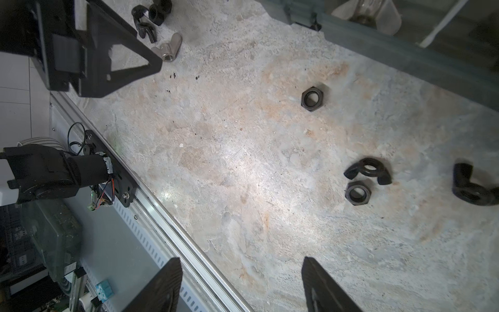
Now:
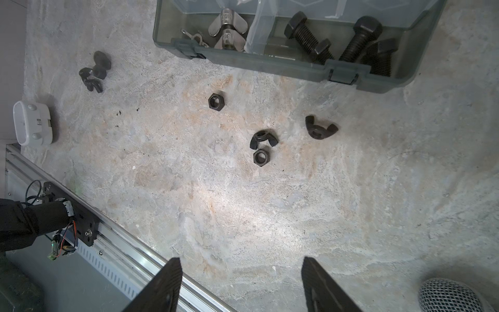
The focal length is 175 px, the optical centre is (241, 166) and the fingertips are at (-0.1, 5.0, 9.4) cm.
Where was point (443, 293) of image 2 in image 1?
out of view
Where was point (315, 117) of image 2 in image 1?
[474, 168]
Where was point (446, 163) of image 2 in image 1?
out of view
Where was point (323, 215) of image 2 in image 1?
[420, 289]
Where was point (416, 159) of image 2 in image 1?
out of view
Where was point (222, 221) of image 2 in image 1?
[275, 240]
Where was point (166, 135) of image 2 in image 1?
[227, 120]
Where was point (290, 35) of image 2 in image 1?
out of view
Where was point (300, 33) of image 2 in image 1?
out of view
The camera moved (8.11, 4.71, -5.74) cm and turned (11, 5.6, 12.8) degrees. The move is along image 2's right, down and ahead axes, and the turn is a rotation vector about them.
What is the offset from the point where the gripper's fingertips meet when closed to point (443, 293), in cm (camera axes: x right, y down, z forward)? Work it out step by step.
Match in image 1: out of view, so can't triangulate
Depth by eye ≈ 16.8 cm
Right of the camera ≈ 19.6 cm
Down from the camera ≈ 11.3 cm
Offset = (right, down, depth) - fingertips = (19.6, 11.3, 16.8) - (-0.1, 5.0, 9.4) = (19.7, 6.3, 7.4) cm
Would the fingertips close on that exact spot? no
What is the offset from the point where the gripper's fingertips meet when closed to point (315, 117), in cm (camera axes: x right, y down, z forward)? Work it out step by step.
Match in image 1: (474, 168)
Lens distortion: small
Corrected for the turn = (474, 168) rotated by (-11, -5.6, -12.8) degrees = (430, 155)
Parallax in x = 430 - 315 = 115 px
Pixels from centre = 430 - 241 = 189 px
Depth = (focal length · move right - pixels from centre · move ahead) / parallax = (175 · 8.11 - 189 · (-5.74)) / 115 = (1419.25 - (-1084.86)) / 115 = 2504.11 / 115 = 21.8 cm
Right of the camera ≈ 9.3 cm
Down from the camera ≈ -5.7 cm
Offset = (right, down, depth) - fingertips = (9.3, -5.7, 21.8) - (-0.1, 5.0, 9.4) = (9.4, -10.7, 12.4) cm
Would the fingertips close on that exact spot? no
